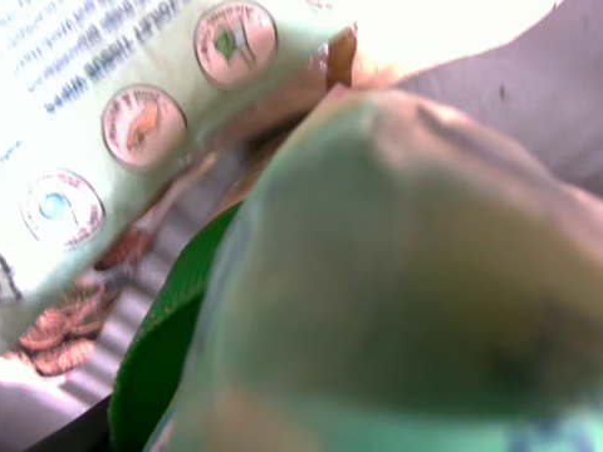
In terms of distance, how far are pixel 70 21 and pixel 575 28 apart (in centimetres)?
13.0

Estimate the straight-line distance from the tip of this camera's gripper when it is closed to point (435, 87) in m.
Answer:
0.09

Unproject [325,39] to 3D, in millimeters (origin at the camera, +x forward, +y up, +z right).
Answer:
(68, 31, 4)

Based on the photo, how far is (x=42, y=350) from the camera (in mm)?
123

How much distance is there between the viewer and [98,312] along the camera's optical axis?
12.8 centimetres

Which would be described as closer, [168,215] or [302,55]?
[302,55]

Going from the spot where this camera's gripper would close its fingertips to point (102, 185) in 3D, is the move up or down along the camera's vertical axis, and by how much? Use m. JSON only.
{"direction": "up", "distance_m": 0.040}

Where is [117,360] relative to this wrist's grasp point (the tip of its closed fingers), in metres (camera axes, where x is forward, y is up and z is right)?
(0.064, -0.017, -0.076)

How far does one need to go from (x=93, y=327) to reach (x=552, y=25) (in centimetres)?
16.7

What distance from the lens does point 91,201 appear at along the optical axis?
0.07 m

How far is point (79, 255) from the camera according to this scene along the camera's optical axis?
72 millimetres

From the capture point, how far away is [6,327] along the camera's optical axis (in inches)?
3.00

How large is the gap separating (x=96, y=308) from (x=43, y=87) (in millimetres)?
78

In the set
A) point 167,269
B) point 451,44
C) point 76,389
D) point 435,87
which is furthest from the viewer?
point 76,389

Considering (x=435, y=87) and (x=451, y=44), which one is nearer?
(x=451, y=44)

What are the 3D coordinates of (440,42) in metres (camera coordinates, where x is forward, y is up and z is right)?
(0.099, 0.046, 0.035)

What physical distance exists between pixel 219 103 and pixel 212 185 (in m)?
0.07

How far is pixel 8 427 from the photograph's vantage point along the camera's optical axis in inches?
6.21

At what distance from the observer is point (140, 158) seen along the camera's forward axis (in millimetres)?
67

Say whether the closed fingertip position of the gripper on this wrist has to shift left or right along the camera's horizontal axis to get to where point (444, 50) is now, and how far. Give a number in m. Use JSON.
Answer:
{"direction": "right", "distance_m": 0.029}

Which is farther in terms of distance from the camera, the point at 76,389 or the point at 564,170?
the point at 76,389

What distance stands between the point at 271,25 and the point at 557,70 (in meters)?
0.10

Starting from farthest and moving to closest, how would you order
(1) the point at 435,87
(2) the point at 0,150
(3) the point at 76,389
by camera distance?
(3) the point at 76,389 → (1) the point at 435,87 → (2) the point at 0,150

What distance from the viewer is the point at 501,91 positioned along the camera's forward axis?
12.2cm

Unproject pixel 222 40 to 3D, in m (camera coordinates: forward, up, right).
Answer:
(0.063, 0.028, -0.012)

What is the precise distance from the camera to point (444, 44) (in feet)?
0.33
